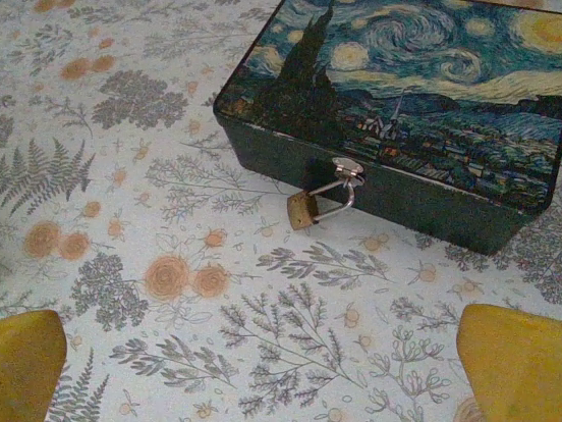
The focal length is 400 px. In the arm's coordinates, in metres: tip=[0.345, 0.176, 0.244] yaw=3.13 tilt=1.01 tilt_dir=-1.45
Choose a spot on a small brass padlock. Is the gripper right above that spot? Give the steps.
Small brass padlock: pixel (304, 213)
Going straight down, the gripper lands at: (326, 391)
Offset right in the image ≈ -0.003 m
Offset up in the image ≈ 0.130 m
Image right, in the arm's axes = (cos(yaw), sin(yaw)) = (cos(3.13), sin(3.13)) = (-1.000, 0.012)
Image up, in the arm's axes = (-sin(yaw), cos(yaw)) = (-0.012, -1.000)
Move = offset right × image right + offset up × image up = -0.003 × (-1.000, 0.012) + 0.130 × (-0.012, -1.000) = (0.001, -0.130) m
Goal = tip + move = (0.345, 0.176) + (0.001, -0.130) = (0.346, 0.046) m
Length of the move = √(0.001² + (-0.130)²) = 0.130 m
Lined up (within 0.02 m)? 0.130 ≥ 0.02, so no
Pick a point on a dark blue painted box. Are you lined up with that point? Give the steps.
Dark blue painted box: pixel (444, 93)
Going straight down, the gripper lands at: (326, 391)
Offset right in the image ≈ 0.110 m
Offset up in the image ≈ 0.182 m
Image right, in the arm's axes = (cos(yaw), sin(yaw)) = (cos(3.13), sin(3.13)) = (-1.000, 0.012)
Image up, in the arm's axes = (-sin(yaw), cos(yaw)) = (-0.012, -1.000)
Move = offset right × image right + offset up × image up = 0.110 × (-1.000, 0.012) + 0.182 × (-0.012, -1.000) = (-0.112, -0.181) m
Goal = tip + move = (0.345, 0.176) + (-0.112, -0.181) = (0.233, -0.005) m
Length of the move = √((-0.112)² + (-0.181)²) = 0.213 m
Lined up (within 0.02 m)? 0.213 ≥ 0.02, so no
